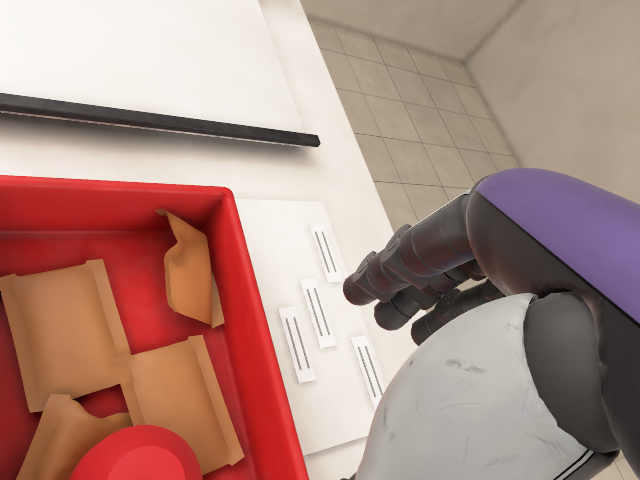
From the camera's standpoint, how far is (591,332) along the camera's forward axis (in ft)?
0.369

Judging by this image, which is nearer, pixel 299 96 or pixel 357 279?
pixel 357 279

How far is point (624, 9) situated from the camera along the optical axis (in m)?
2.727

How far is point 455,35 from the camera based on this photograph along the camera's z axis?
3.345 m

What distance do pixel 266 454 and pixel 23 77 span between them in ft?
2.244

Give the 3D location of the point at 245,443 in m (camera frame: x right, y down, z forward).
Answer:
(-0.104, 0.285, 0.695)

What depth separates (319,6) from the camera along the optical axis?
2.802m

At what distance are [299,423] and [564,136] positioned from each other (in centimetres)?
286.0

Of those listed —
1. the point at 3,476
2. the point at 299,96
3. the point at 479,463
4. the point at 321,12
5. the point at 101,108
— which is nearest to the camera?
the point at 479,463

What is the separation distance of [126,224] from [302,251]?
32.7 cm

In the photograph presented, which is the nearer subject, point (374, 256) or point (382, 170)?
point (374, 256)

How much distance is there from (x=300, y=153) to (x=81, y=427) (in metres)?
0.697

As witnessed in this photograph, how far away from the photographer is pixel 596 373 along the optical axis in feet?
0.357

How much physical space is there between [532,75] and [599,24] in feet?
1.484

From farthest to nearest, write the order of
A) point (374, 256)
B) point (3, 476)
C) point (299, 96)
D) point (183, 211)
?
point (299, 96)
point (183, 211)
point (3, 476)
point (374, 256)

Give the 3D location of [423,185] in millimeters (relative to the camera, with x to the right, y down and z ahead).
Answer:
(541, -285, 2593)

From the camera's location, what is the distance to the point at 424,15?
122.04 inches

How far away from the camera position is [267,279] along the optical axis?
86.9cm

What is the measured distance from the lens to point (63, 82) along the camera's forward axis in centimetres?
81.8

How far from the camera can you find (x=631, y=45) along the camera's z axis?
2.701 meters

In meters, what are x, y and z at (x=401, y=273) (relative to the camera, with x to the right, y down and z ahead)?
(0.046, 0.019, 0.281)

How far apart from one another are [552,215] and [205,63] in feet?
3.248

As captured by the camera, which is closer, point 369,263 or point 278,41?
point 369,263
